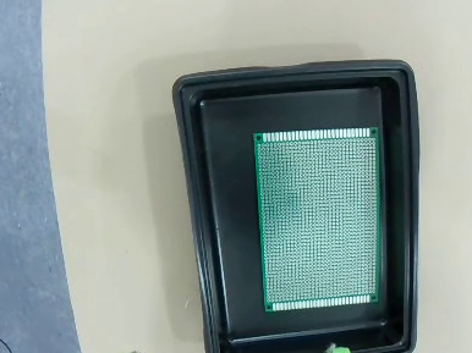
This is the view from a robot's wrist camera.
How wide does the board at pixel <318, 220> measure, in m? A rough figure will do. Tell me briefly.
Width-wise, the board at pixel <318, 220> comes in at 0.08 m.

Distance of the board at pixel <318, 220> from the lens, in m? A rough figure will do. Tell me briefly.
The board at pixel <318, 220> has a depth from the camera of 0.28 m.

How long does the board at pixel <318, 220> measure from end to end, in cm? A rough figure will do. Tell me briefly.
The length of the board at pixel <318, 220> is about 12 cm.

